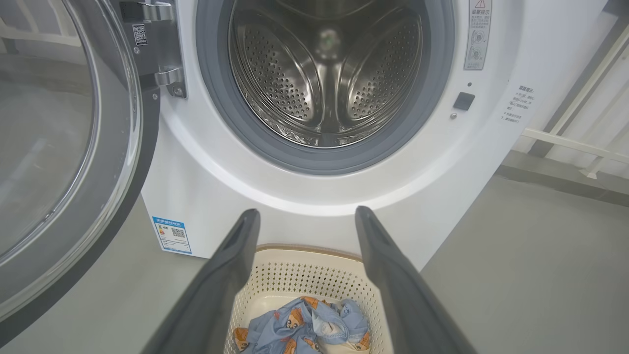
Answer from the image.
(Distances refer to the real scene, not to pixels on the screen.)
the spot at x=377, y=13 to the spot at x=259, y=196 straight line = 462 mm
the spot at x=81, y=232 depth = 173 mm
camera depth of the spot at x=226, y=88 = 341 mm
